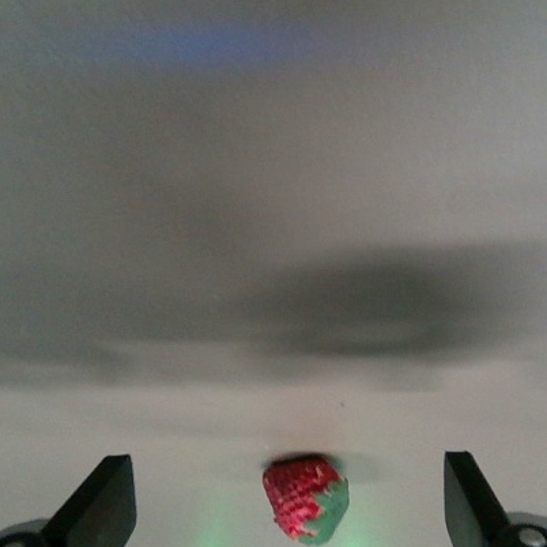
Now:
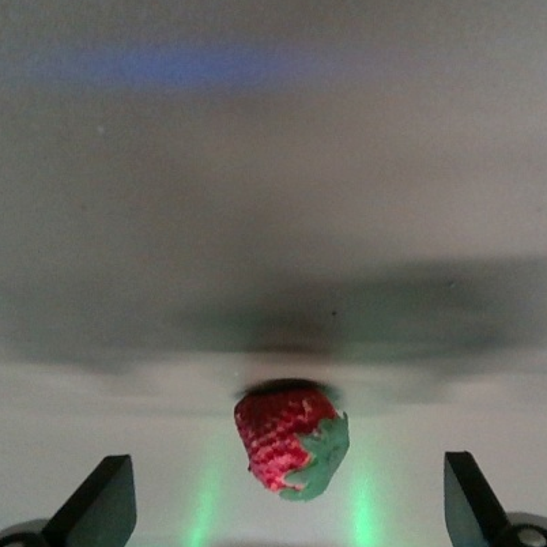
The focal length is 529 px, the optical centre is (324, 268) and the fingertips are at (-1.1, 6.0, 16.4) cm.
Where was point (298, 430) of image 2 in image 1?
[313, 489]
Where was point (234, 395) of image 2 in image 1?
[261, 465]
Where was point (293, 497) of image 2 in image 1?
[308, 541]
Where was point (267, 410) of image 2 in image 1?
[289, 475]
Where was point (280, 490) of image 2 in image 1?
[299, 536]
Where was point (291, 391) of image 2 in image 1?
[307, 460]
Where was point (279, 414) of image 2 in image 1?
[299, 477]
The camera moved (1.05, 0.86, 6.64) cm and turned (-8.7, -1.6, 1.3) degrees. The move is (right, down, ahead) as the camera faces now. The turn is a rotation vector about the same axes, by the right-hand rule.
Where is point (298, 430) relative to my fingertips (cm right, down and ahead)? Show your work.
Same point in image 1: (313, 489)
Lens distortion: small
With the camera's turn undone = (313, 489) rotated by (8.7, 1.6, -1.3) degrees = (332, 400)
Parallax in x = 332 - 298 = 34 px
Pixels from centre = 332 - 324 = 8 px
Depth = (focal length * move right - pixels from centre * move ahead) / parallax = (529 * 1.05 - 8 * 6.64) / 34 = (555.45 - 53.12) / 34 = 502.33 / 34 = 14.8 cm
Right of the camera = (x - centre x) * depth / focal length = (298 - 324) * 14.8 / 529 = -0.7 cm
Down from the camera = (y - centre y) * depth / focal length = (430 - 268) * 14.8 / 529 = 4.5 cm
From the fingertips = (right, down, depth) - fingertips = (-0.7, 4.5, 14.8) - (-1.1, 6.0, 16.4) = (0.4, -1.5, -1.6) cm
Between the fingers? maybe
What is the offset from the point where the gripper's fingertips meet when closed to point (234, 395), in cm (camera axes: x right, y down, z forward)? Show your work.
Same point in image 1: (261, 465)
Lens distortion: small
With the camera's turn undone = (261, 465) rotated by (8.7, 1.6, -1.3) degrees = (282, 379)
Parallax in x = 282 - 234 = 48 px
Pixels from centre = 282 - 324 = -42 px
Depth = (focal length * move right - pixels from centre * move ahead) / parallax = (529 * 1.05 - (-42) * 6.64) / 48 = (555.45 - (-278.88)) / 48 = 834.33 / 48 = 17.4 cm
Right of the camera = (x - centre x) * depth / focal length = (234 - 324) * 17.4 / 529 = -3.0 cm
Down from the camera = (y - centre y) * depth / focal length = (395 - 268) * 17.4 / 529 = 4.2 cm
From the fingertips = (right, down, depth) - fingertips = (-3.0, 4.2, 17.4) - (-1.1, 6.0, 16.4) = (-1.9, -1.8, 1.0) cm
Between the fingers? maybe
